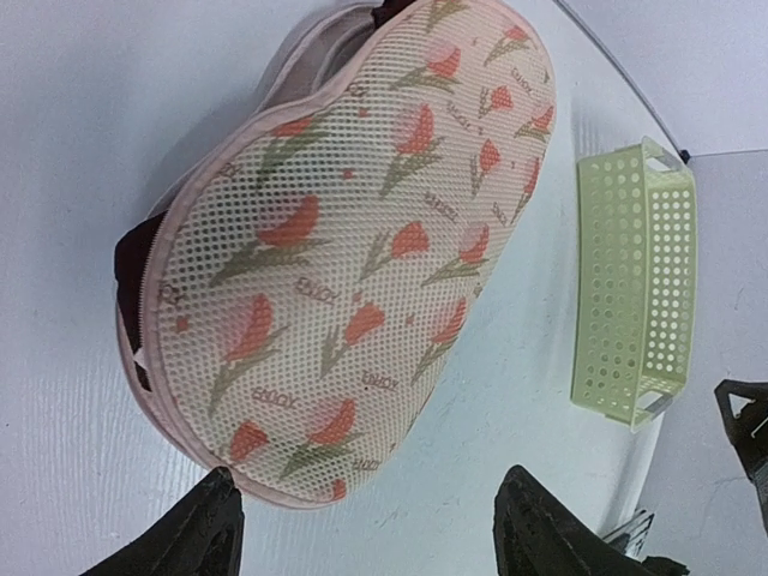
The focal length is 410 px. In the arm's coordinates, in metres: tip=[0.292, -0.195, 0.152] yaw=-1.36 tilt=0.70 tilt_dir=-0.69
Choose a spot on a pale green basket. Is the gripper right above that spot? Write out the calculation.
Pale green basket: at (636, 191)
Spot straight below the gripper: (255, 397)
Gap right in the picture ≈ 0.340 m
Gap up in the picture ≈ 0.130 m
Picture right, in the arm's axes = (cos(yaw), sin(yaw)) = (cos(-1.36), sin(-1.36)) = (0.209, -0.978)
Picture up, in the arm's axes = (-sin(yaw), cos(yaw)) = (0.978, 0.209)
Move = gap right × picture right + gap up × picture up = 0.340 × (0.209, -0.978) + 0.130 × (0.978, 0.209) = (0.198, -0.305) m
Target = tip + move = (0.292, -0.195) + (0.198, -0.305) = (0.490, -0.500) m
Length of the move = √(0.198² + (-0.305)²) = 0.364 m
Lined up (within 0.02 m)? 0.364 ≥ 0.02, so no
